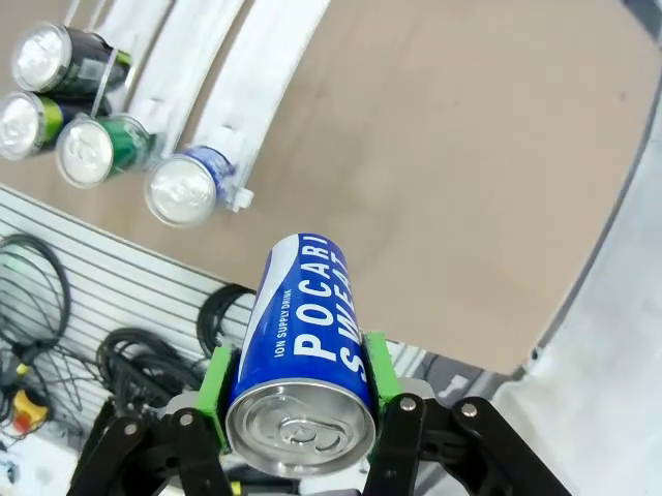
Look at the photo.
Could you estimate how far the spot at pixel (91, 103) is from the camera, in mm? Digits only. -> 286
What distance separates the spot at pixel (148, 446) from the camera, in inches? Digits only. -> 3.4
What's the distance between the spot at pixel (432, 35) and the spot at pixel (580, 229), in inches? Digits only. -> 13.0
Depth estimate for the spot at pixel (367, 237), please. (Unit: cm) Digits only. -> 42.4
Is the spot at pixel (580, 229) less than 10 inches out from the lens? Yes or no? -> No
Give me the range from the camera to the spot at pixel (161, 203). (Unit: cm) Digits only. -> 24.8
